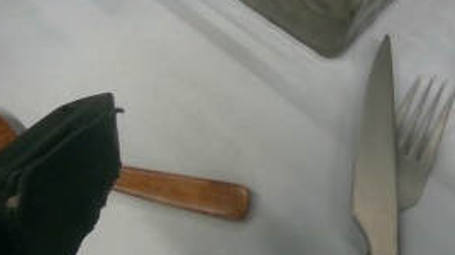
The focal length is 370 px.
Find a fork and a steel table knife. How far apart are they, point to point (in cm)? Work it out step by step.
Fork: at (418, 134), depth ~ 18.2 cm
Steel table knife: at (374, 164), depth ~ 16.4 cm
Difference in the image plane ~ 3.0 cm
Depth difference = 18.2 - 16.4 = 1.8 cm
Total distance = sqrt(difference in the image plane**2 + depth difference**2) = sqrt(3.0**2 + 1.8**2) = 3.5 cm
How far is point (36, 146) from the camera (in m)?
0.06
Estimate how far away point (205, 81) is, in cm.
20.4
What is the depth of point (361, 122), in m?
0.19
